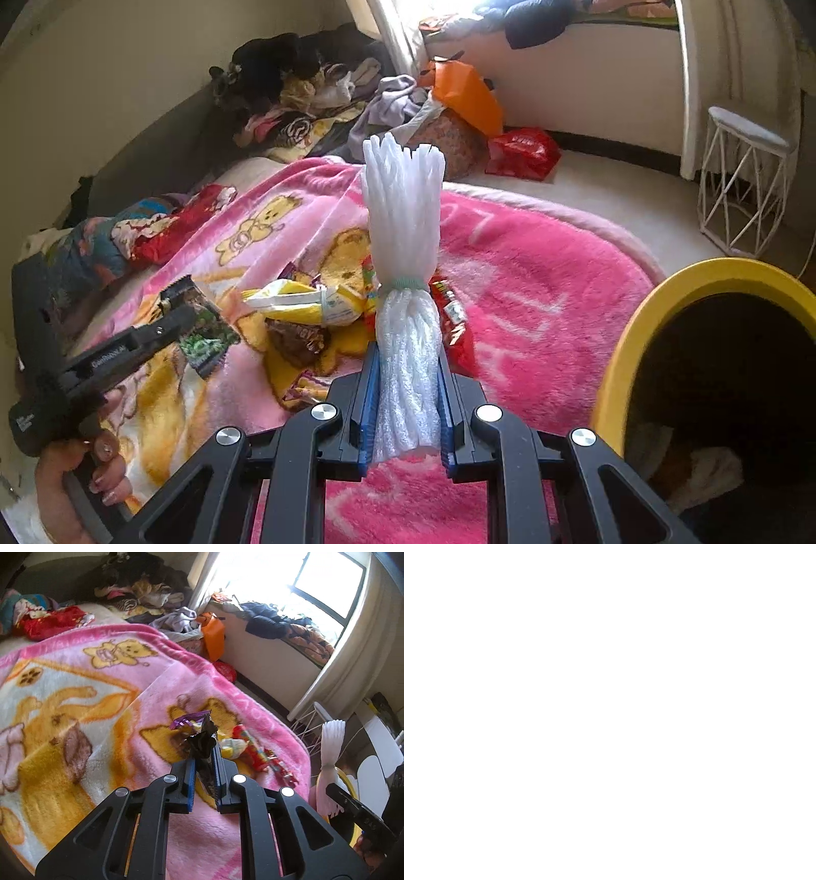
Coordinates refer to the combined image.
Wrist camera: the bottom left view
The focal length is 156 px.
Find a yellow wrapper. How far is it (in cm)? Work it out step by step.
Pixel: (231, 746)
Endpoints: (233, 738), (235, 759)
Span in pixels = √((235 − 233)² + (759 − 738)²) = 21 px
Actual span ≈ 3.4 cm
Depth = focal length × actual span / span in pixels = 156 × 3.4 / 21 = 25.3 cm
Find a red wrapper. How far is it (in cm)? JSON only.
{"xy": [255, 751], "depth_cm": 25.0}
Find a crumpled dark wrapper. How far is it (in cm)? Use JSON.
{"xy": [202, 744], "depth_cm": 10.1}
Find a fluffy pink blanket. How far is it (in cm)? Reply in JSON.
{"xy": [105, 693], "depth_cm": 24.8}
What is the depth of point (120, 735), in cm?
18.5
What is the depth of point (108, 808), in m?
0.05
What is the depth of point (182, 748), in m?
0.23
